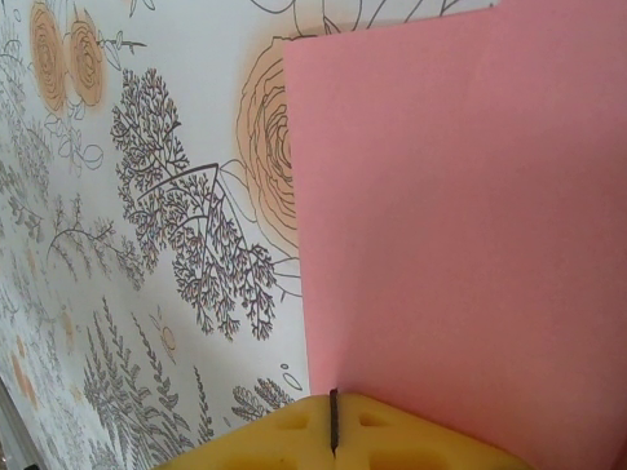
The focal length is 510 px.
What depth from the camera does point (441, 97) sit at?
0.064 m

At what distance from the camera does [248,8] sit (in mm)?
92

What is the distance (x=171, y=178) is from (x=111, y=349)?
105mm

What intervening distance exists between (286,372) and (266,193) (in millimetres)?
39

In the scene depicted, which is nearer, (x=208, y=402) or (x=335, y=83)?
(x=335, y=83)

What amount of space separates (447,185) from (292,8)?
1.64 inches

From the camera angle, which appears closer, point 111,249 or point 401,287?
point 401,287

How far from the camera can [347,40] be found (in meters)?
0.075

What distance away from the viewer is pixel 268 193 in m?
0.100

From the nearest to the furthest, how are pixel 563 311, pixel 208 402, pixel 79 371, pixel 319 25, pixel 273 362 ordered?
pixel 563 311 < pixel 319 25 < pixel 273 362 < pixel 208 402 < pixel 79 371

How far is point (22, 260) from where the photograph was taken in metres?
0.307

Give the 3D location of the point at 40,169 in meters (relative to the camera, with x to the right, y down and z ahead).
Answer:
(-0.123, -0.030, 0.230)

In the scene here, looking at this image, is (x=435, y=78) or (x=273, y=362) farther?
(x=273, y=362)

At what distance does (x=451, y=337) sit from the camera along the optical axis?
0.072 m

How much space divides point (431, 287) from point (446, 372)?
13 mm

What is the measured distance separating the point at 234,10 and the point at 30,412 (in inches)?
17.15

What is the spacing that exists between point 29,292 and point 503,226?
32.3cm

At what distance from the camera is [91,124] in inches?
6.62

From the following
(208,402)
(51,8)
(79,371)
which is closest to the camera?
(208,402)

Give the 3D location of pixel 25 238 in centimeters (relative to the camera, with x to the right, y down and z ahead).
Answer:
(-16.2, 0.2, 28.7)

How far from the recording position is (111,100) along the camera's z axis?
15.0cm

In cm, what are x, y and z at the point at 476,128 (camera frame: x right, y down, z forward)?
(2.0, -1.3, 6.1)

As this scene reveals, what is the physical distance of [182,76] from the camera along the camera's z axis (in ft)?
0.379
